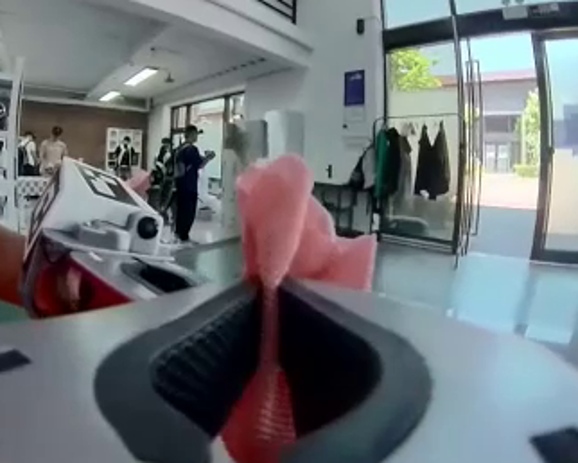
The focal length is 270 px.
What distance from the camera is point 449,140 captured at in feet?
8.615

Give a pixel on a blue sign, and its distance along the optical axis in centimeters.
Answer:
(354,87), 290.6 centimeters

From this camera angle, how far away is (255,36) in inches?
97.42

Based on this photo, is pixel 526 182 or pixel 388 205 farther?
pixel 388 205

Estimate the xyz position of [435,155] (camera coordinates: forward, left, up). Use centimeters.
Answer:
(267.0, -160.3, 74.7)

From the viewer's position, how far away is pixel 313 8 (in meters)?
2.896

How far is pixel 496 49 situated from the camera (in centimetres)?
205.3

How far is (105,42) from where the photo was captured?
2.548m

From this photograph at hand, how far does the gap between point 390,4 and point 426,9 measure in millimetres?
493

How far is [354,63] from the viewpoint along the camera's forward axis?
111.32 inches

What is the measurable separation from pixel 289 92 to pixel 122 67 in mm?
2699

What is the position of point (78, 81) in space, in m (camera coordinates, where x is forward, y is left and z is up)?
(3.947, 4.306, 2.709)

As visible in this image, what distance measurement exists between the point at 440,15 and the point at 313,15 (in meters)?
1.735

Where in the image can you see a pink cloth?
[279, 201]

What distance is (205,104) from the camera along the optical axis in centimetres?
524.1

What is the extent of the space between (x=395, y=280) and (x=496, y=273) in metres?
1.021

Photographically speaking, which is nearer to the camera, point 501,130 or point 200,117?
point 501,130

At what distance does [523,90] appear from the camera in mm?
2045
